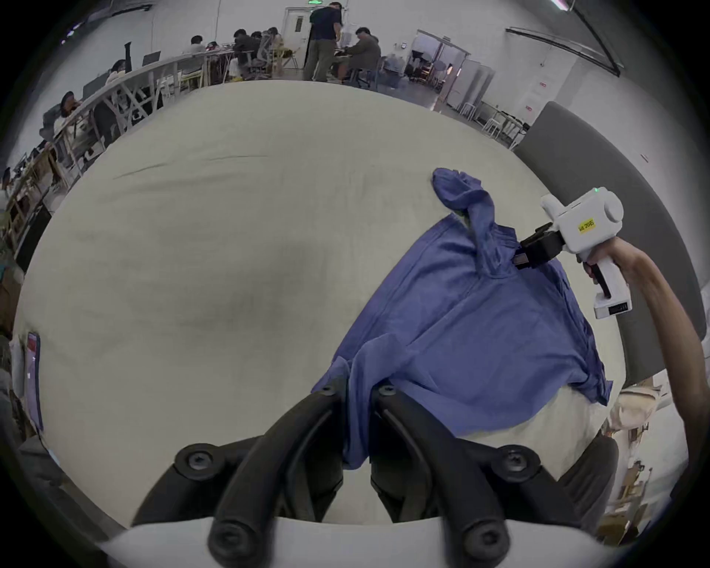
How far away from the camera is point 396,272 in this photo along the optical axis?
22.4cm

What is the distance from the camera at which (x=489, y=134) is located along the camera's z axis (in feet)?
12.115

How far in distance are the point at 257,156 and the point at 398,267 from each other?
29.3cm

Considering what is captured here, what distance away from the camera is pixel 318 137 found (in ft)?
1.154

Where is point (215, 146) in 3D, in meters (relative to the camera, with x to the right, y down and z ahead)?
(-0.264, -0.261, 0.285)

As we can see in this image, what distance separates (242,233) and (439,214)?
0.921 feet

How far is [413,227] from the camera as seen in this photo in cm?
27.2

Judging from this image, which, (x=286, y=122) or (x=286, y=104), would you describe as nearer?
(x=286, y=122)

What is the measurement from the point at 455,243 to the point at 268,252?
228 millimetres

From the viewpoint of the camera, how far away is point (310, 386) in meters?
0.155

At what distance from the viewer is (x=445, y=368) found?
195 millimetres

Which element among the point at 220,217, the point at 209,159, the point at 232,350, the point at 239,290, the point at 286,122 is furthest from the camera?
the point at 286,122

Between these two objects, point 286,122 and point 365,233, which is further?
point 286,122

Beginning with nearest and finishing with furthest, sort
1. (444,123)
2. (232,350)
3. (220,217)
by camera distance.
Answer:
1. (232,350)
2. (220,217)
3. (444,123)

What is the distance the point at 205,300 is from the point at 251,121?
0.451 meters

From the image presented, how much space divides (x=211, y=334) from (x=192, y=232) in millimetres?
130

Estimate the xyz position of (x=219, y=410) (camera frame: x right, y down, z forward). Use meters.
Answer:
(-0.109, 0.101, 0.128)

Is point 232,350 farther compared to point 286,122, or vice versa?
point 286,122

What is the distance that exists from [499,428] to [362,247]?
10.25 inches

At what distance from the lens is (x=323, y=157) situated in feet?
1.031

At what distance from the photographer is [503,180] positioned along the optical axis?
50.8 centimetres

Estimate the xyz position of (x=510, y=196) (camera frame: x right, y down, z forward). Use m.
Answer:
(0.432, -0.245, 0.451)

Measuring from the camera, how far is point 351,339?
0.599 feet
